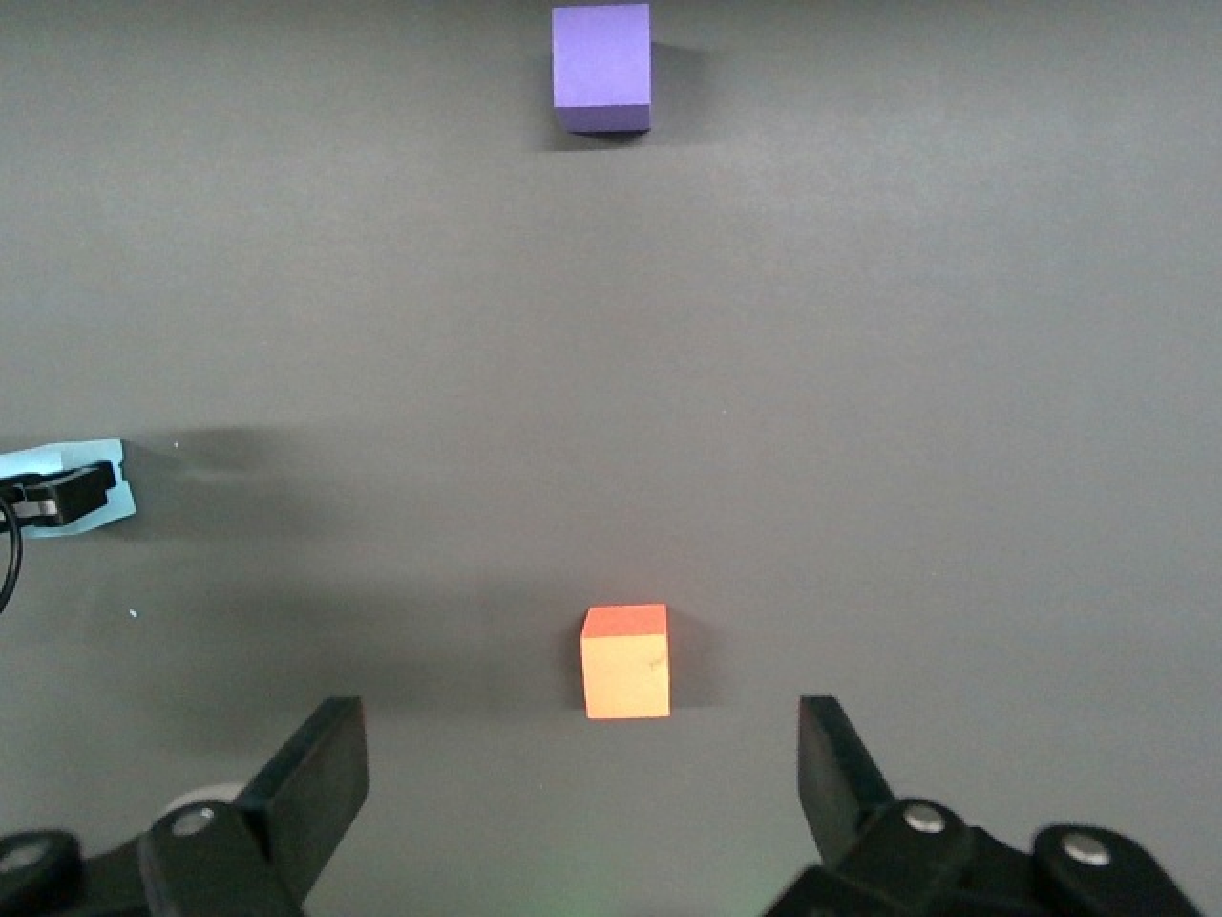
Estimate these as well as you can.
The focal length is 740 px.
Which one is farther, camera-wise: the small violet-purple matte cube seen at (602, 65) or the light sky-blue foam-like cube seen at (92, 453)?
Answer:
light sky-blue foam-like cube
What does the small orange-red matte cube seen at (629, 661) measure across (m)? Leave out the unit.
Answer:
0.063
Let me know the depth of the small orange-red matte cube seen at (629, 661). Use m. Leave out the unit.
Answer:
0.530
